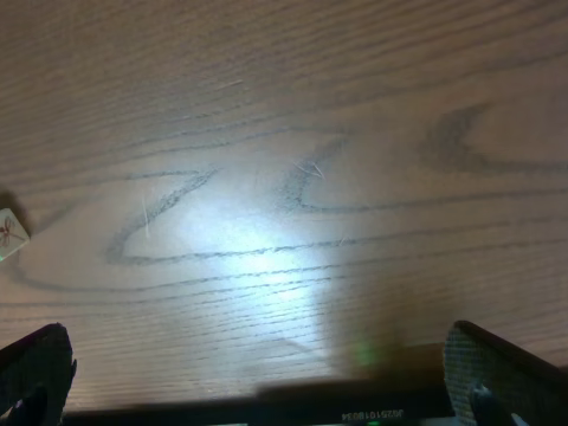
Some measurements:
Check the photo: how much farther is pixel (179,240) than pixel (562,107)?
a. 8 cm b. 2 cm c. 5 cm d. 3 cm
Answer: c
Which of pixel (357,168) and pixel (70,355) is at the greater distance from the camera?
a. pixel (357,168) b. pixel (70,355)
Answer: a
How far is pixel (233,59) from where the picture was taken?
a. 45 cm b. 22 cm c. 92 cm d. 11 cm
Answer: b
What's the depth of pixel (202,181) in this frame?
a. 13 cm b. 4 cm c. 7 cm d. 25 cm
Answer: d
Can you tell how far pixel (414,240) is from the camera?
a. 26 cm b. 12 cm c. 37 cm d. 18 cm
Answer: a
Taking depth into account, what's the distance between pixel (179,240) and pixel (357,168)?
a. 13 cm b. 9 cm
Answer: a
